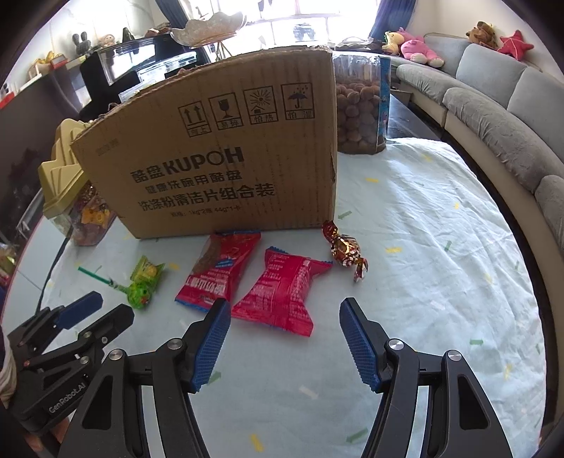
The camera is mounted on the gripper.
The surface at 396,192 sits 22 cm from the camera.
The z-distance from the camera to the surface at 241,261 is 17 cm.
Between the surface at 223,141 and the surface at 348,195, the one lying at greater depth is the surface at 348,195.
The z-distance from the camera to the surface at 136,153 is 13 cm.
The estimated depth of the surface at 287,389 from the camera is 12 cm.
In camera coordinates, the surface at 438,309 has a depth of 13 cm.
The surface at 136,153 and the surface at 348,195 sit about 20 cm from each other.
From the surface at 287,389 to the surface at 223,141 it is 17 cm.
